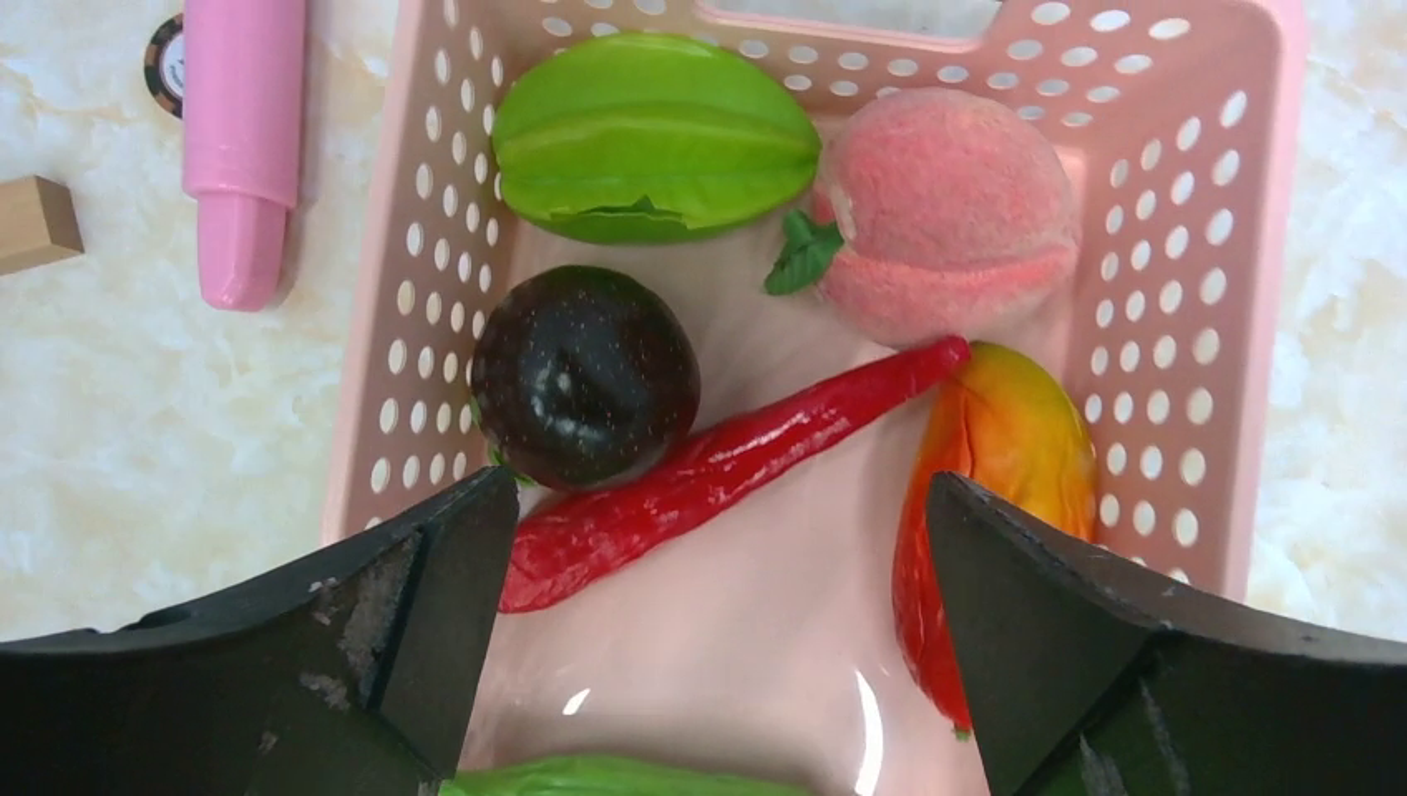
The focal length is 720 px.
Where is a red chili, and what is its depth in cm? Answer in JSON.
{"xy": [730, 465], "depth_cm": 21.7}
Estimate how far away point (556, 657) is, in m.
0.243
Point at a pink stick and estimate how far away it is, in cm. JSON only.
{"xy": [241, 133], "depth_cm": 22.2}
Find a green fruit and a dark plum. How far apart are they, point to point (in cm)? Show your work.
Green fruit: pixel (656, 133), depth ≈ 20.1 cm
Dark plum: pixel (581, 373), depth ≈ 18.5 cm
Difference in the image plane ≈ 7.0 cm
Depth difference = 20.1 - 18.5 = 1.6 cm
Distance = √(difference in the image plane² + depth difference²) = √(7.0² + 1.6²) = 7.2 cm
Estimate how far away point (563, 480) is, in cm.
19.7
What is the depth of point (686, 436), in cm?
21.5
